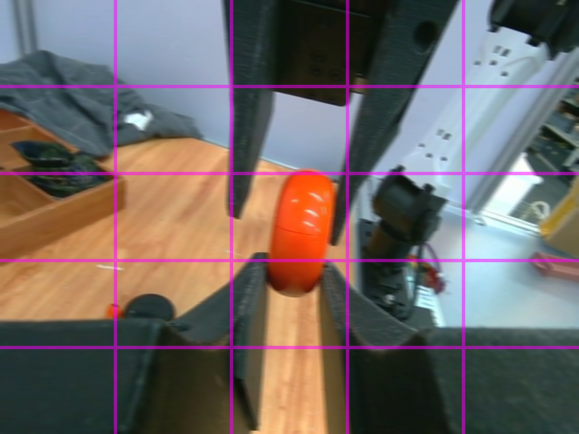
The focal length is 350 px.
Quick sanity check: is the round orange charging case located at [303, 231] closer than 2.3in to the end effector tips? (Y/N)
Y

